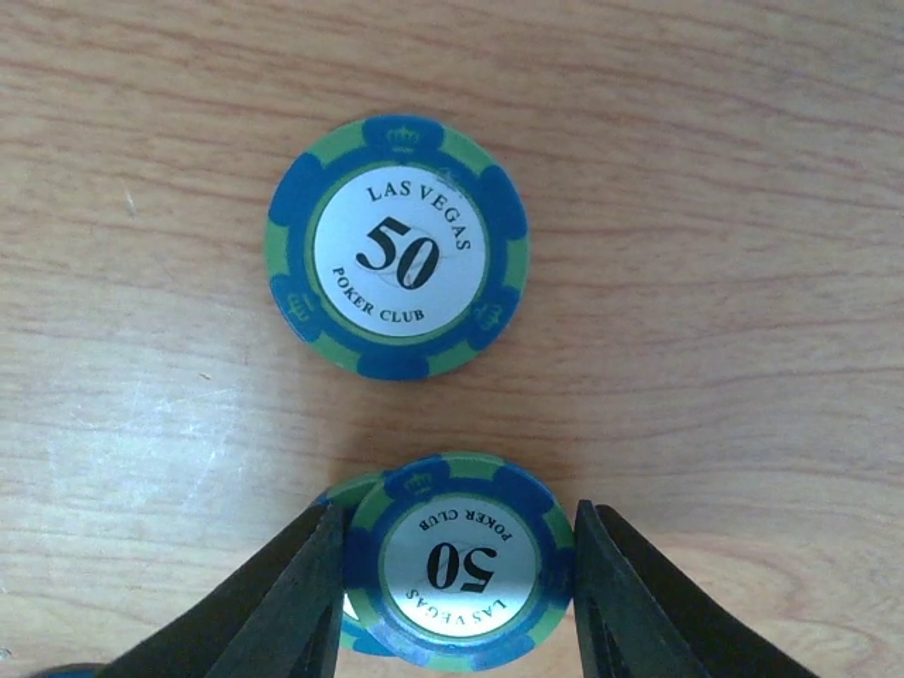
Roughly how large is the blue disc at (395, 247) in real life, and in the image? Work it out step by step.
True size: about 3.9 cm
Endpoints: (264, 247), (528, 247)
Apparent size = 528 - 264 = 264 px
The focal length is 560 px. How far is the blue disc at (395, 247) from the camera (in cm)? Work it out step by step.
Depth = focal length * true size / apparent size = 560 * 3.9 / 264 = 8.3 cm
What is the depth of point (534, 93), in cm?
8.0
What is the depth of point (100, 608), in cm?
10.3
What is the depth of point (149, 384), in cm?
9.0
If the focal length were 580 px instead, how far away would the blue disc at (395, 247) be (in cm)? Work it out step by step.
Depth = focal length * true size / apparent size = 580 * 3.9 / 264 = 8.6 cm
